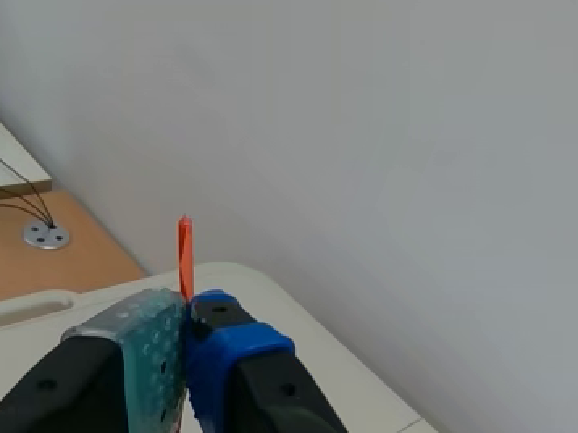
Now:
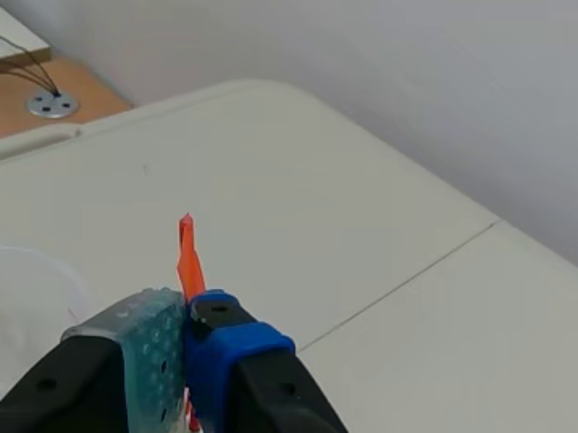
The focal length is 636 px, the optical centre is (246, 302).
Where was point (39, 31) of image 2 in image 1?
[43, 162]
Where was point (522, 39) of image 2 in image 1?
[452, 268]
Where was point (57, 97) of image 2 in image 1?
[52, 229]
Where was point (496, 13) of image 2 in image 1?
[433, 244]
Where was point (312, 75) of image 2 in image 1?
[281, 256]
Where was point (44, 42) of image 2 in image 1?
[46, 174]
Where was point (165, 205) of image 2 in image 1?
hidden
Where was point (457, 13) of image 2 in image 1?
[403, 237]
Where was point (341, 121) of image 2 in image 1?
[300, 308]
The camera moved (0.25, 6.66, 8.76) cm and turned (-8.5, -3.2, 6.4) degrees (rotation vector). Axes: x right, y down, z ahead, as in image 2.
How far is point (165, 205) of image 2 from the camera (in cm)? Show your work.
Same point in image 1: hidden, so can't triangulate
Depth ≈ 47.6 cm
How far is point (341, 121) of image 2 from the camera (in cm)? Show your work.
Same point in image 1: (300, 308)
Lens distortion: small
Corrected for the turn = (300, 308) rotated by (8.5, 3.2, -6.4) degrees = (332, 205)
Parallax in y = 205 − 121 = 84 px
Pixels from centre = 205 − 302 = -97 px
Depth = (focal length × move down − pixels from centre × move ahead) ÷ parallax = (636 × 6.66 − (-97) × 8.76) ÷ 84 = (4235.76 − (-849.72)) ÷ 84 = 5085.48 ÷ 84 = 60.5 cm
